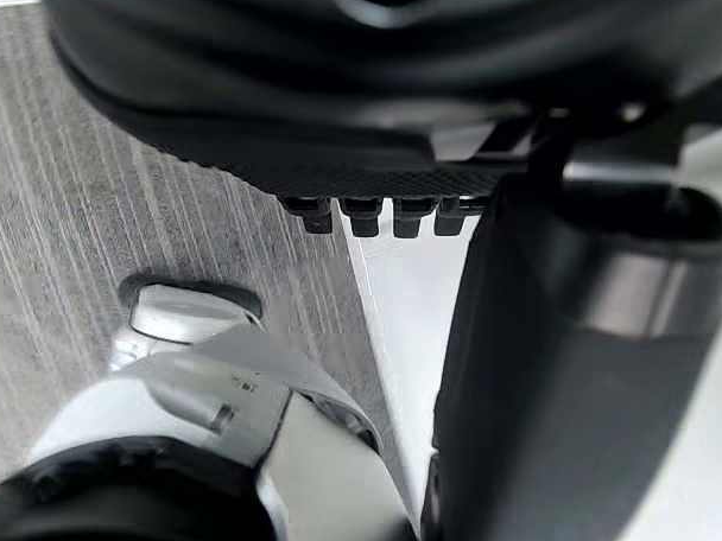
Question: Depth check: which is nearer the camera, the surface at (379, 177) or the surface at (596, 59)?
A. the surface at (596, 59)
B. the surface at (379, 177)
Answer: A

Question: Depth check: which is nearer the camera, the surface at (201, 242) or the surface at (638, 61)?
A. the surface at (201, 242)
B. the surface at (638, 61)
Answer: B

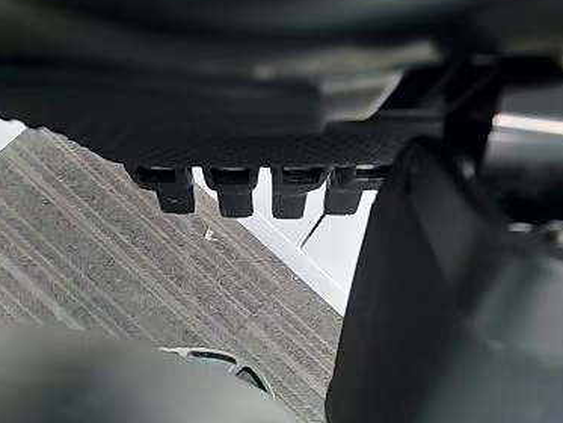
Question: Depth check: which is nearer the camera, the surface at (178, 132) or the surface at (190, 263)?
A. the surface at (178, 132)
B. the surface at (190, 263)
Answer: A

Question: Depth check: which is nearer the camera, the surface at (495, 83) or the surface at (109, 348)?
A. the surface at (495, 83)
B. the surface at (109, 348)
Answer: A

